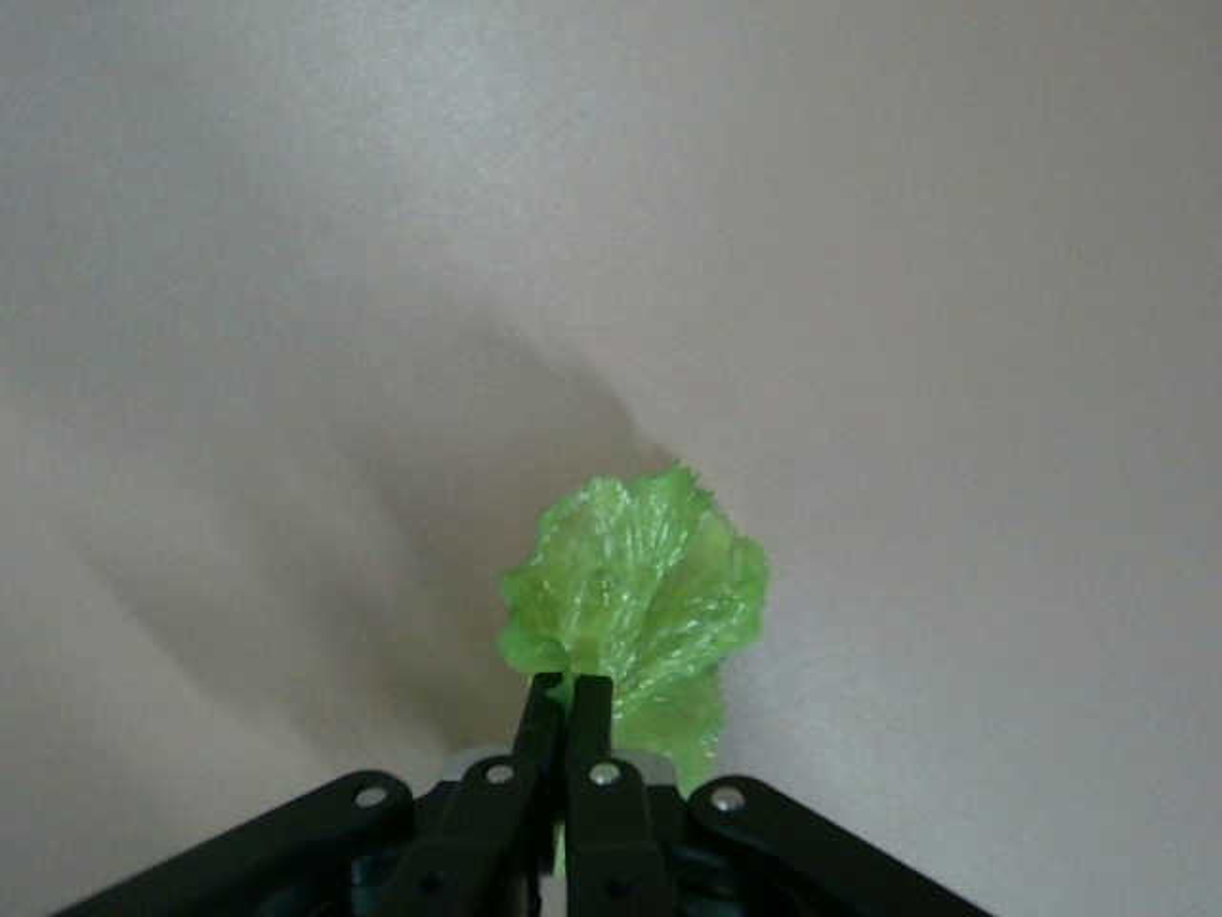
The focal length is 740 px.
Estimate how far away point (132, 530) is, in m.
0.195
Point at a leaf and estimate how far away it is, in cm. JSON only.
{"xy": [638, 616], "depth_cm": 17.2}
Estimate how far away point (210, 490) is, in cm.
19.6
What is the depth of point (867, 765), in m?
0.244
